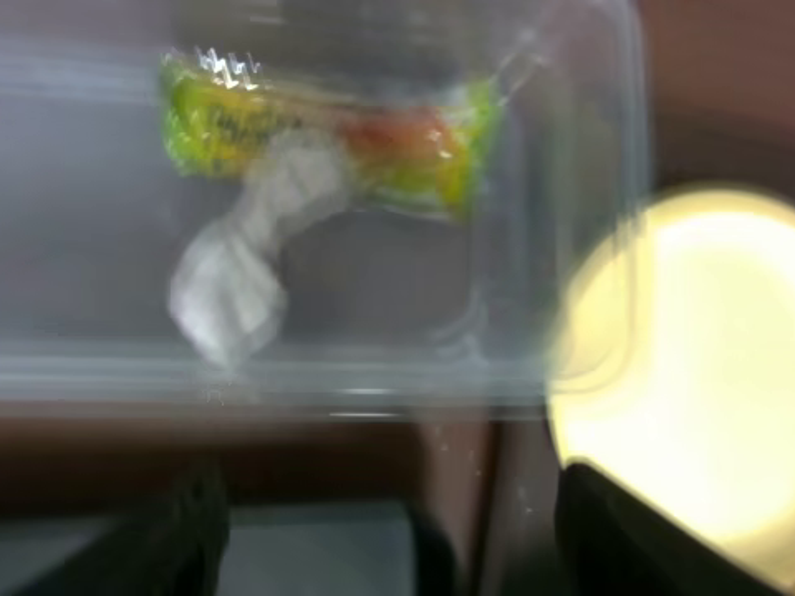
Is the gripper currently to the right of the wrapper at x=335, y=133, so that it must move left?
yep
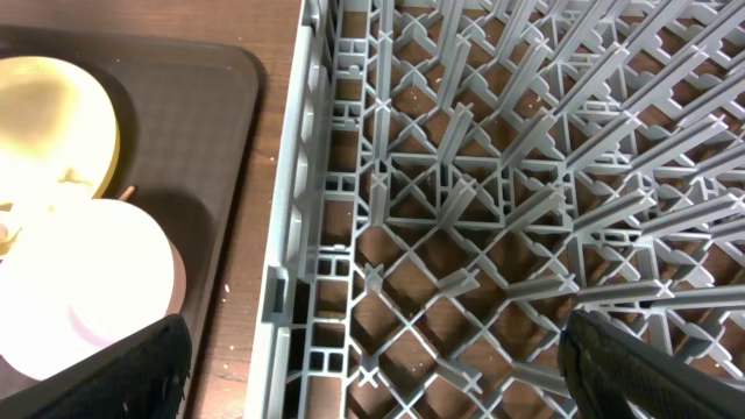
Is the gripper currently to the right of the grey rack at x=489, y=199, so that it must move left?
nope
